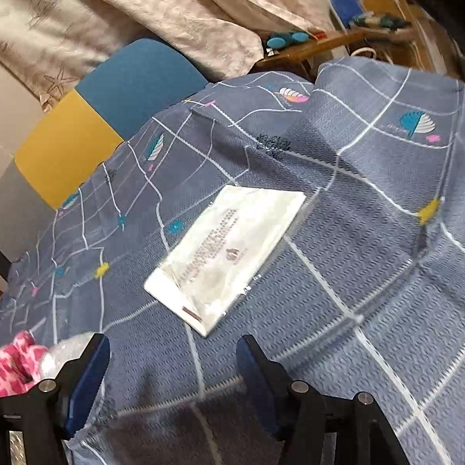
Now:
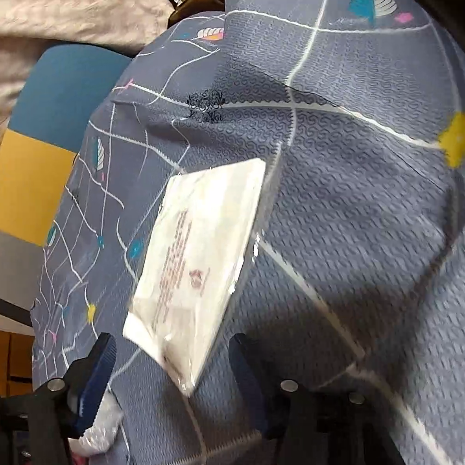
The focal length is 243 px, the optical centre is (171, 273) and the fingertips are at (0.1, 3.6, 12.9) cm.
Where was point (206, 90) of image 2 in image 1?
[275, 136]
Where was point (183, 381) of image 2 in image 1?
[202, 323]
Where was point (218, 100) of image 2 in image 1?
[284, 146]
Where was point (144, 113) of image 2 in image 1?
[220, 131]
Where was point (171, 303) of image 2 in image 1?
[203, 268]
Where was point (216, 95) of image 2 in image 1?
[285, 142]
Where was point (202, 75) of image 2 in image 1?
[276, 124]
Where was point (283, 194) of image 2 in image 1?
[312, 217]
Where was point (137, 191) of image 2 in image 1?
[184, 188]
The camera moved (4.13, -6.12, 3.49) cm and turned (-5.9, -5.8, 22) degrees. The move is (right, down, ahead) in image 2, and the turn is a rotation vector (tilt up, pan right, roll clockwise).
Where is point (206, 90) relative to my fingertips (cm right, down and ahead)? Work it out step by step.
Same point in image 1: (275, 136)
Lens distortion: too large to triangulate
Depth by eye: about 17.2 cm
Right of the camera: about 3.2 cm
Down from the camera: about -16.6 cm
Offset = (right, down, depth) - fingertips = (3.2, -16.6, 17.2) - (0.1, 3.6, 12.9) = (3.1, -20.2, 4.3) cm
Between the fingers? no
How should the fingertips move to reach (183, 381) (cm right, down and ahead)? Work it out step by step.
Same point in image 1: (202, 323)
Lens distortion: too large to triangulate
Depth by eye: about 14.5 cm
Right of the camera: about 0.8 cm
Down from the camera: about 6.9 cm
Offset = (right, down, depth) - fingertips = (0.8, 6.9, 14.5) - (0.1, 3.6, 12.9) = (0.7, 3.3, 1.6) cm
Between the fingers? no
